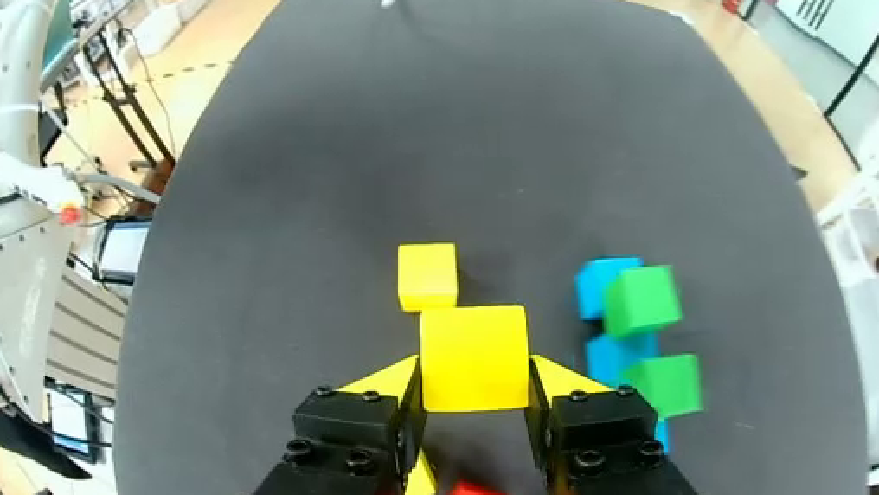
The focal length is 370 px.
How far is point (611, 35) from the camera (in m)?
0.417
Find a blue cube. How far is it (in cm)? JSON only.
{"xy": [599, 274], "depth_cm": 20.3}
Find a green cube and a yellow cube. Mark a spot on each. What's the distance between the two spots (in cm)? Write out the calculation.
Green cube: at (641, 296), depth ≈ 16.7 cm
Yellow cube: at (471, 345), depth ≈ 11.1 cm
Difference across the image ≈ 8.0 cm
Depth difference = 16.7 − 11.1 = 5.6 cm
Straight-line distance = √(difference across the image² + depth difference²) = √(8.0² + 5.6²) = 9.8 cm
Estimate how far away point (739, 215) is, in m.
0.283
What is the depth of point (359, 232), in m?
0.231
